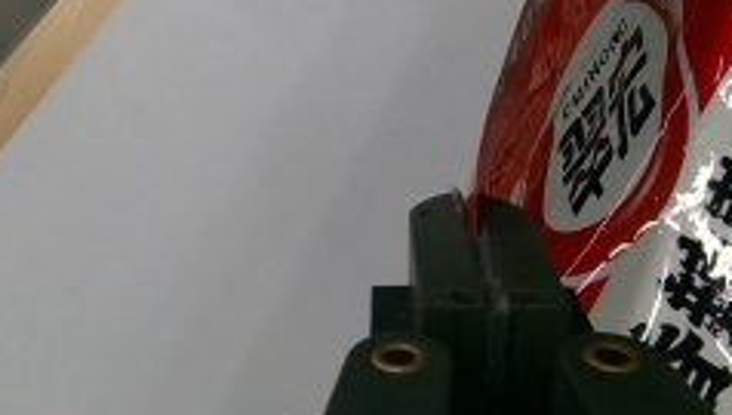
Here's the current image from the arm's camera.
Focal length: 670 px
farther item, the sachet at (724, 179) vs point (367, 207)	point (367, 207)
estimated 3D distance, the sachet at (724, 179) to point (1, 253) (millimeters)	316
Distance (point (662, 256), point (127, 23)) (millimeters)	334
measured distance point (26, 355) to point (10, 379) (millimeters)	11
farther of point (23, 81) and point (662, 256)	point (23, 81)
point (26, 355) range from camera (millimeters)	295
